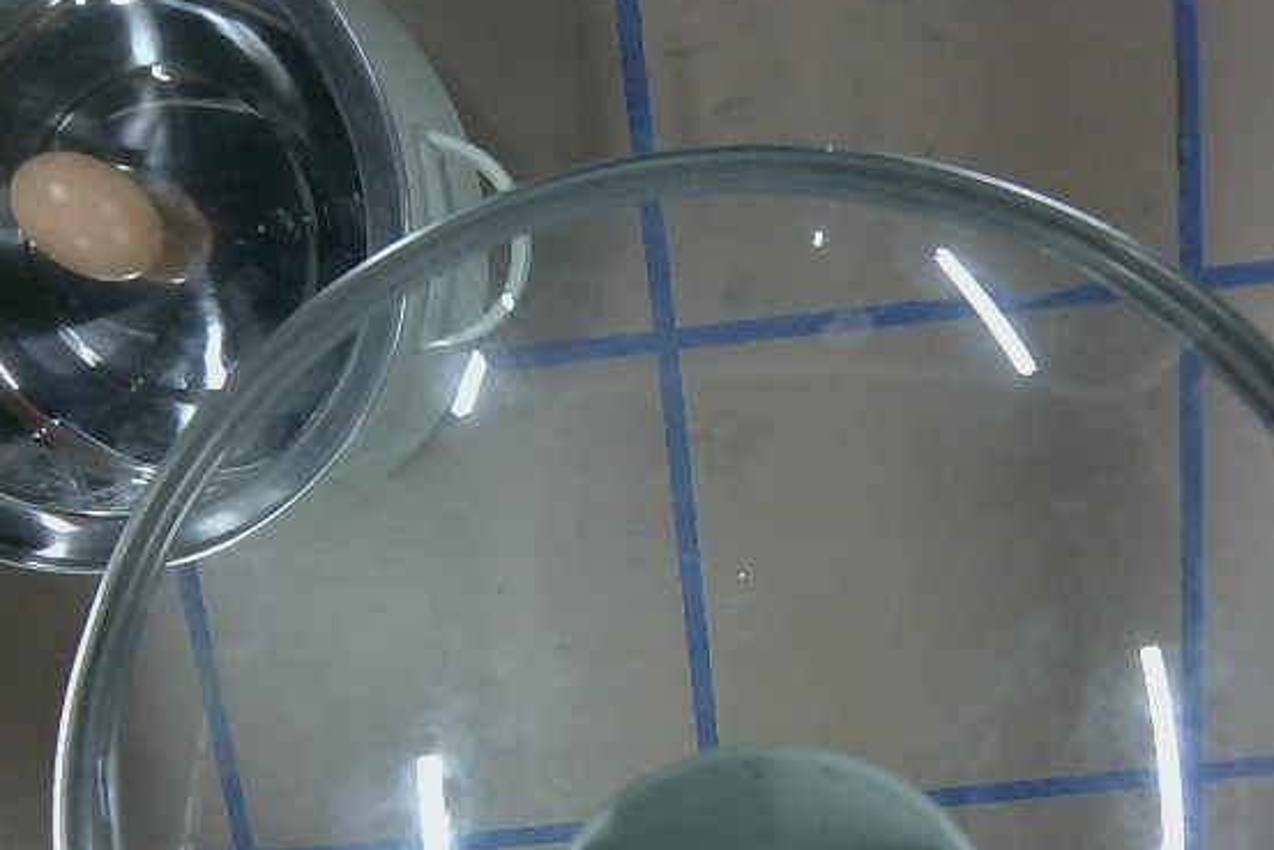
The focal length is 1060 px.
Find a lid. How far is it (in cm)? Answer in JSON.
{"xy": [844, 452], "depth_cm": 49.7}
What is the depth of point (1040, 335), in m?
0.48
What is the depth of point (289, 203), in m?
0.44
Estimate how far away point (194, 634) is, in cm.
52.0
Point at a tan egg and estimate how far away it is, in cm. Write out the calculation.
Position in the image: (91, 217)
Edges: (63, 266), (112, 167)
Span in pixels = √((112 − 63)² + (266 − 167)²) = 110 px
Actual span ≈ 4.3 cm
Distance = focal length × actual span ÷ span in pixels = 1060 × 4.3 ÷ 110 = 41.4 cm
